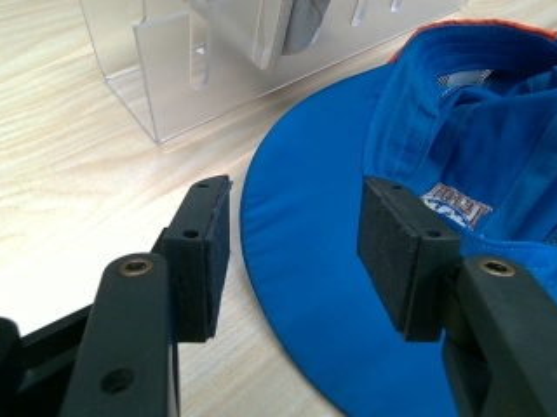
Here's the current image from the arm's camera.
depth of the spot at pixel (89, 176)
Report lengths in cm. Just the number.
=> 18.6
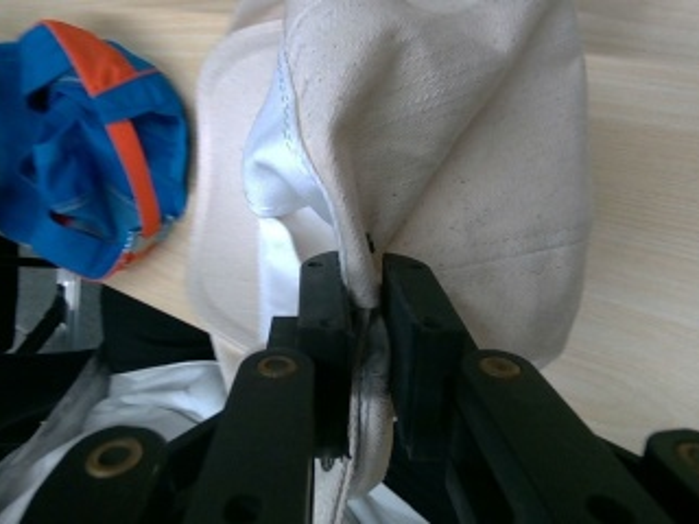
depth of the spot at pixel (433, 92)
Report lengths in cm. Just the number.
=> 10.0
